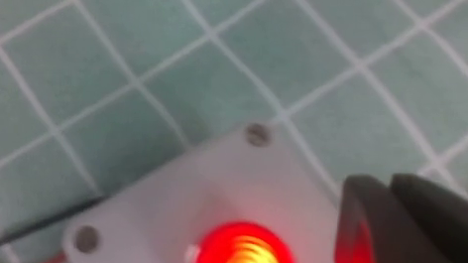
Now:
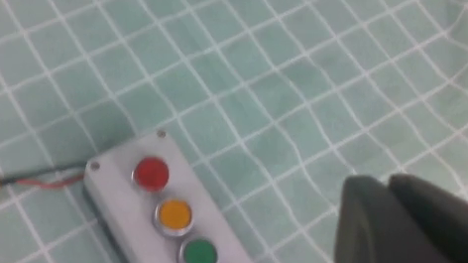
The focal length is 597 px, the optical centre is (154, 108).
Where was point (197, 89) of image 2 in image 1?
[321, 47]
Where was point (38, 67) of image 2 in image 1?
out of view
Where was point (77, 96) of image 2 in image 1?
[62, 91]
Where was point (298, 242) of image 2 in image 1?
out of view
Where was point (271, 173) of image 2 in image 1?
out of view
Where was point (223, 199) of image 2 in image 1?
out of view
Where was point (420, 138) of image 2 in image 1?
out of view
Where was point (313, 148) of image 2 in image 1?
out of view
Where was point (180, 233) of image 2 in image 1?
out of view
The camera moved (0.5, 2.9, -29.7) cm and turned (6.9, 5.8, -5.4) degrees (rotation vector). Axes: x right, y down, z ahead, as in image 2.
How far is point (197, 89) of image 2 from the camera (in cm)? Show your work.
In image 1: (321, 47)
Lens distortion: small
Corrected for the turn = (321, 47) rotated by (-6.9, -5.8, 5.4) degrees = (258, 132)
Disparity in x = 258 - 197 = 61 px
Pixels from centre = 258 - 154 = 104 px
Depth = (focal length * move right - pixels from centre * move ahead) / disparity = (597 * 0.5 - 104 * (-29.7)) / 61 = (298.5 - (-3088.8)) / 61 = 3387.3 / 61 = 55.5 cm
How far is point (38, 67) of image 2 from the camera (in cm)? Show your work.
In image 1: out of view, so can't triangulate
Depth ~ 54.8 cm
